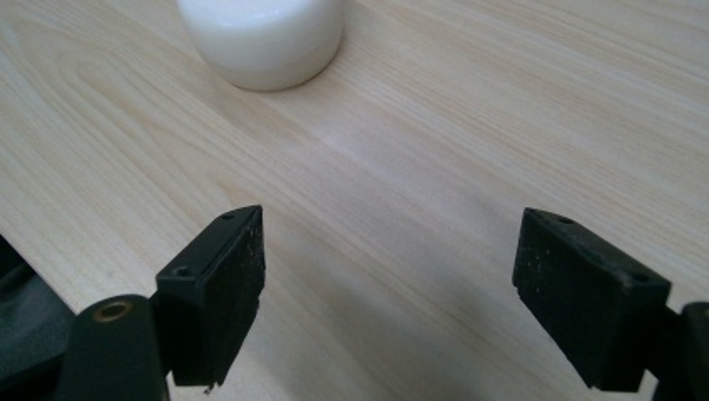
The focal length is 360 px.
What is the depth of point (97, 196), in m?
0.146
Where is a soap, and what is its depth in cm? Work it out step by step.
Position in the image: (266, 40)
Opposite edges: (194, 45), (338, 45)
Size in the image = 338 − 194 = 144 px
Physical size ≈ 5.7 cm
Depth = focal length × physical size ÷ size in the image = 360 × 5.7 ÷ 144 = 14.2 cm
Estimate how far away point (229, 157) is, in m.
0.149
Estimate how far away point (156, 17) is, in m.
0.183
